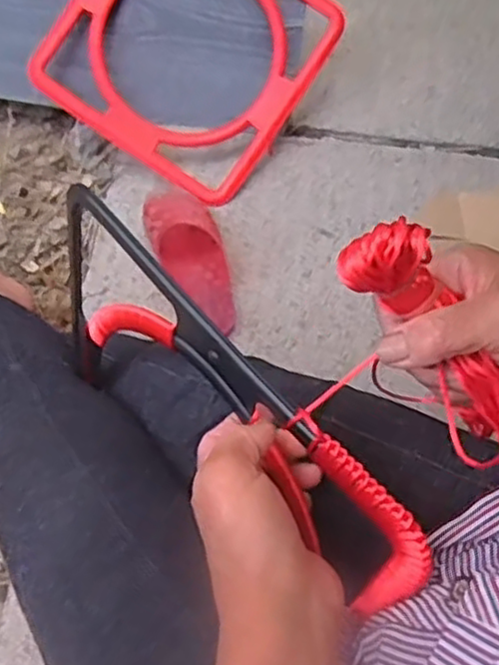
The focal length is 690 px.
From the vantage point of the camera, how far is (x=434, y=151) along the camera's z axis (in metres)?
1.030

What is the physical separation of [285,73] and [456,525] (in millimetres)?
790

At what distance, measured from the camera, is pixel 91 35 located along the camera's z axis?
3.272 ft

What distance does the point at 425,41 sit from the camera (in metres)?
1.106

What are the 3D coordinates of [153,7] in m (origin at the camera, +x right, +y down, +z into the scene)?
(-0.134, -0.451, 1.012)

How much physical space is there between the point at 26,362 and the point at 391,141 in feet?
2.183

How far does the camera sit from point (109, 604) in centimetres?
39.3

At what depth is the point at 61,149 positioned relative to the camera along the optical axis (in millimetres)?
1075

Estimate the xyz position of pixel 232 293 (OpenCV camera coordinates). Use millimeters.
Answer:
(-22, -49, 903)

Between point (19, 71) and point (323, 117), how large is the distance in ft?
1.457

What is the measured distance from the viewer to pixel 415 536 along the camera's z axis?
1.084 feet

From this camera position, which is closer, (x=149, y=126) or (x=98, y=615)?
(x=98, y=615)

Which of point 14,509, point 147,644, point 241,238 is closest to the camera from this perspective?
point 147,644

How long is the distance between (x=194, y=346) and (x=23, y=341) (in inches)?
11.84

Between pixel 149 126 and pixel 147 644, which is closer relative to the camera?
pixel 147 644

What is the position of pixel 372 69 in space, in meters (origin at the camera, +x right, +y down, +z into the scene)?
(0.187, -0.396, 1.088)

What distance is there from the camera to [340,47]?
3.595ft

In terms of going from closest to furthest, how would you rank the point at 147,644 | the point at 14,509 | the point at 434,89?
the point at 147,644 < the point at 14,509 < the point at 434,89

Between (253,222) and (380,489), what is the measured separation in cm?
67.5

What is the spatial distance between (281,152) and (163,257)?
0.870 ft

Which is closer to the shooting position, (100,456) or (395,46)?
(100,456)

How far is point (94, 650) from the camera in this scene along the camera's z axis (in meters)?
0.378

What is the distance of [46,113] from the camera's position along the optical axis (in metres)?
1.073
